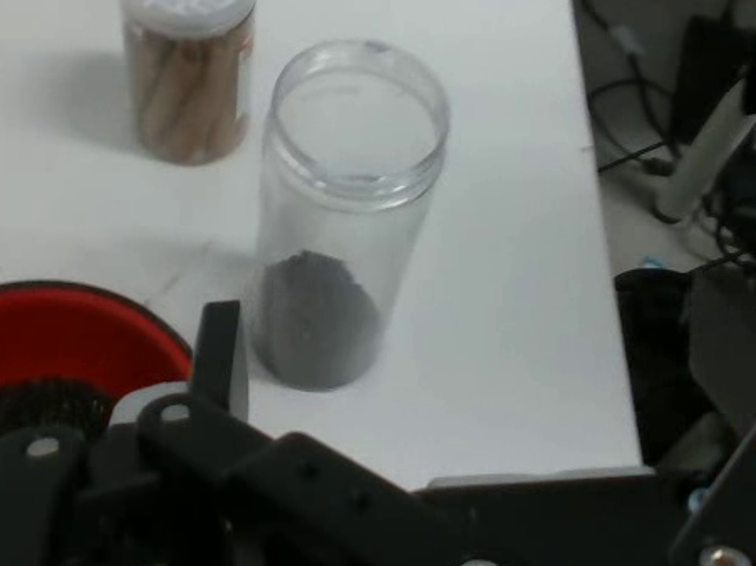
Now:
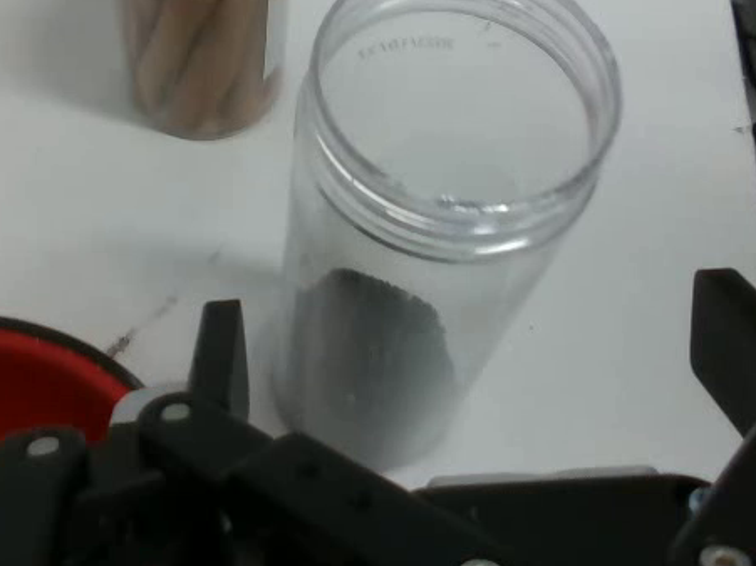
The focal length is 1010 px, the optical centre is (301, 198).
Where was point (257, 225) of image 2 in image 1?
[235, 227]
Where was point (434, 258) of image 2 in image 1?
[348, 213]
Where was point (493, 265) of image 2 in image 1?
[383, 217]
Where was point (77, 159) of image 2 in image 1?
[101, 185]
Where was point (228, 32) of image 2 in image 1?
[211, 88]
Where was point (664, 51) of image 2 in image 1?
[528, 93]
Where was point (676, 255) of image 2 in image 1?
[536, 238]
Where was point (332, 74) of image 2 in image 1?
[285, 109]
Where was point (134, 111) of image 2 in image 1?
[141, 147]
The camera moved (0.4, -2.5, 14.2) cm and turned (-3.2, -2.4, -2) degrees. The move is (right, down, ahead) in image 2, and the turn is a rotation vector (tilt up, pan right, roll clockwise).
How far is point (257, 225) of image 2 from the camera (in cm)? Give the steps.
In image 1: (235, 227)
Lens distortion: small
With the camera's turn undone = (235, 227) rotated by (3.2, 2.4, 2) degrees = (277, 169)
Disparity in y = 169 - 225 = -56 px
Pixels from centre = 169 - 198 = -29 px
Depth = (focal length * move down - pixels from centre * move ahead) / disparity = (1010 * (-2.5) - (-29) * 14.2) / (-56) = (-2525 - (-411.8)) / (-56) = -2113.2 / (-56) = 37.7 cm
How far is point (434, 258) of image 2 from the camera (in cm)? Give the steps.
In image 1: (348, 213)
Lens distortion: small
With the camera's turn undone = (348, 213) rotated by (3.2, 2.4, 2) degrees = (391, 159)
Disparity in y = 159 - 258 = -99 px
Pixels from centre = 159 - 198 = -39 px
Depth = (focal length * move down - pixels from centre * move ahead) / disparity = (1010 * (-2.5) - (-39) * 14.2) / (-99) = (-2525 - (-553.8)) / (-99) = -1971.2 / (-99) = 19.9 cm
